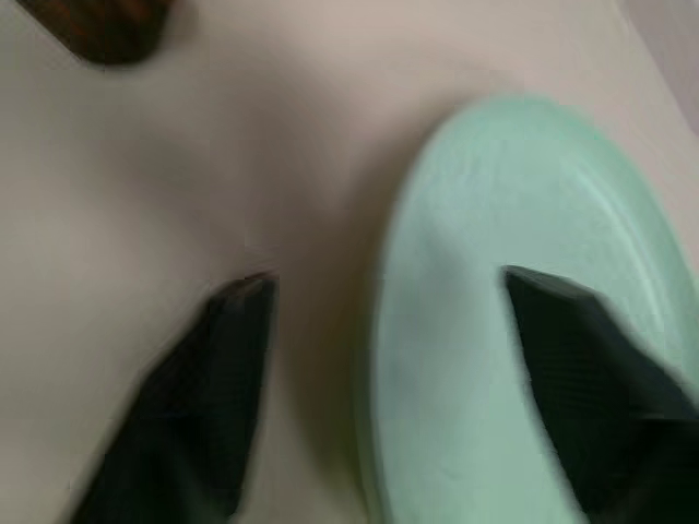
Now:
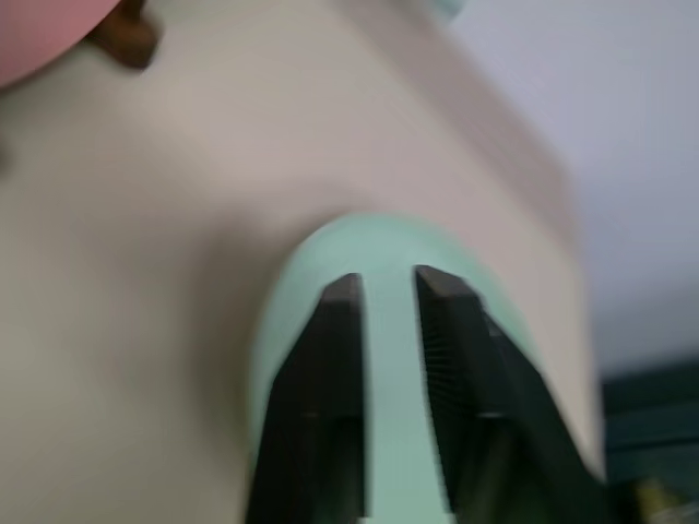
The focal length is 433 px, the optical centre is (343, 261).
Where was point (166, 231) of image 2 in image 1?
[374, 122]
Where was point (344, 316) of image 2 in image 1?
on the gripper
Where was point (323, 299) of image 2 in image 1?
on the gripper
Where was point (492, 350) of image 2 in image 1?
on the gripper
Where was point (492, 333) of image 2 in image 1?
on the gripper
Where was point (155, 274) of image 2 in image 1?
[359, 176]
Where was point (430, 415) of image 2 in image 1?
on the gripper
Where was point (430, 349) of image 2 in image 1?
on the gripper
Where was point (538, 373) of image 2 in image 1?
on the gripper
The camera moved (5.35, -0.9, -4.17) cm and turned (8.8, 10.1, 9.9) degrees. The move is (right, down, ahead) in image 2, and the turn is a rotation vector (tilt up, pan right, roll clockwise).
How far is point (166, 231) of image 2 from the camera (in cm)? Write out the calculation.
Match in image 1: (374, 122)
Lens distortion: small
Corrected for the turn = (374, 122) rotated by (-8.8, -10.1, -9.9) degrees = (280, 195)
Parallax in x = 280 - 166 = 114 px
Pixels from centre = 280 - 343 = -63 px
Depth = (focal length * move right - pixels from centre * move ahead) / parallax = (433 * 5.35 - (-63) * (-4.17)) / 114 = (2316.55 - 262.71) / 114 = 2053.84 / 114 = 18.0 cm
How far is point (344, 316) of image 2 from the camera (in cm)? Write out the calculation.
Match in image 1: it moves with the camera, so can't triangulate
Depth by eye: about 7.6 cm
